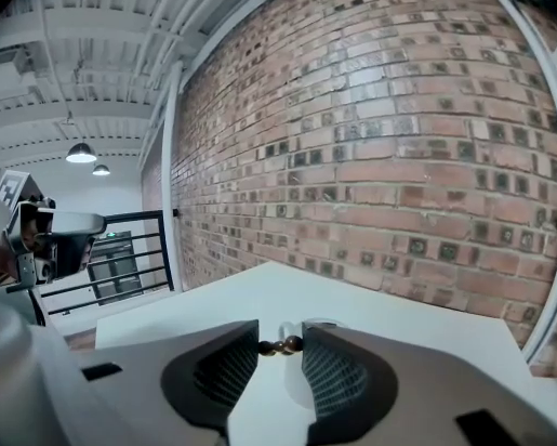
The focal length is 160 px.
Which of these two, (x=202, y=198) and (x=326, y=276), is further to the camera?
(x=202, y=198)

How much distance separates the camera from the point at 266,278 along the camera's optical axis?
0.507 meters

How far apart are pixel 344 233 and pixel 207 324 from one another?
1.422 ft

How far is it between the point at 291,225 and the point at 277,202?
0.358ft

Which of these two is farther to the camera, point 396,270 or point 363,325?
point 396,270

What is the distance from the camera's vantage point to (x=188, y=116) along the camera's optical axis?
1.272 meters

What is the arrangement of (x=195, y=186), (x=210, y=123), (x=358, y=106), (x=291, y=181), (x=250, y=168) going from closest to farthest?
(x=358, y=106), (x=291, y=181), (x=250, y=168), (x=210, y=123), (x=195, y=186)

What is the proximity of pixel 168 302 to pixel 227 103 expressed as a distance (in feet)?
3.381

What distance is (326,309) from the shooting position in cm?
34.1

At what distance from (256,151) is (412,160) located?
583 millimetres

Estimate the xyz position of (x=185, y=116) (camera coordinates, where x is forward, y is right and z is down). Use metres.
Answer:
(1.343, -0.893, -1.057)

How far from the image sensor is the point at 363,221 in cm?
42.7

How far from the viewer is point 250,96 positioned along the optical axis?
0.706 meters

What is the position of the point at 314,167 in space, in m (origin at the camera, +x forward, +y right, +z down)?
(0.522, 0.116, -0.184)

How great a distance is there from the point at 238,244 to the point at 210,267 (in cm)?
47.0

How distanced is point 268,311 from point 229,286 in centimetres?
17.0

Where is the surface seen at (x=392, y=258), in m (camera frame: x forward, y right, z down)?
(0.378, 0.306, 0.088)

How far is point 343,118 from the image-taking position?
17.30 inches

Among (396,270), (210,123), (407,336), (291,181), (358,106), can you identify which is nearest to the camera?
(407,336)

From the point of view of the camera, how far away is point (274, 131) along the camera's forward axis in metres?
0.624

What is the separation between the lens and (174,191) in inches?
64.52

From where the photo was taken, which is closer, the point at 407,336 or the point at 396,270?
the point at 407,336

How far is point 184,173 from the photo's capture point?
1.369 m
